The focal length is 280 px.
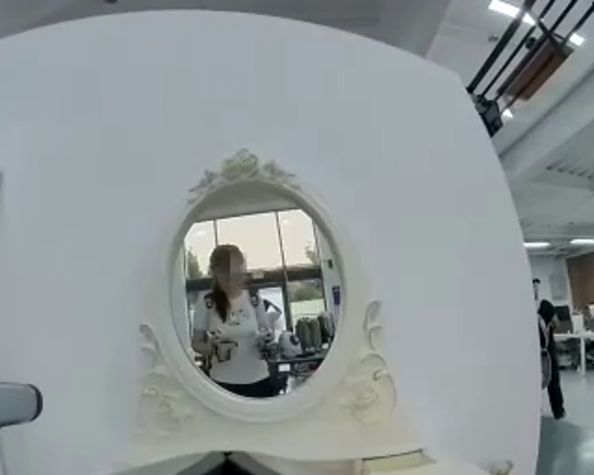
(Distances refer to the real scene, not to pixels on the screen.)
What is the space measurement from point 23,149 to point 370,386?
147.9cm

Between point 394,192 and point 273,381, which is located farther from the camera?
point 394,192

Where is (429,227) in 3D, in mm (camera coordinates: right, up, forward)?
(372, 38, 804)

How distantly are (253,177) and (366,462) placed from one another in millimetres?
734

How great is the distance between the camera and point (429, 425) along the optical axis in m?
0.623

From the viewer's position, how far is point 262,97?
2.930 ft

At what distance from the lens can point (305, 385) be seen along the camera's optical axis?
24.92 inches

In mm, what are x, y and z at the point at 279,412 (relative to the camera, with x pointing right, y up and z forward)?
(-26, -408, 577)

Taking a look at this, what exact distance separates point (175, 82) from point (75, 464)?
1.316 metres

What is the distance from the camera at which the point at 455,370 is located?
2.242 ft

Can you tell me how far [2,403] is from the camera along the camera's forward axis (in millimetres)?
78

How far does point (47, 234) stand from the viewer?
709 millimetres

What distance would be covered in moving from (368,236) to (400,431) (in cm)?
50.3

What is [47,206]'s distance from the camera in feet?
2.428

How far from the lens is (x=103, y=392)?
566 mm

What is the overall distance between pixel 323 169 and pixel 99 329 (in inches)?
30.73

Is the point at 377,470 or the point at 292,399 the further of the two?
the point at 292,399

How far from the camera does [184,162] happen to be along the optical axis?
2.589 feet

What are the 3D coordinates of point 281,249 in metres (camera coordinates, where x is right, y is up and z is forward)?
(-0.041, -0.031, 0.759)

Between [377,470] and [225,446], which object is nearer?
[377,470]

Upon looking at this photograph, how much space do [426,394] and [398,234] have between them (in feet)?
1.382
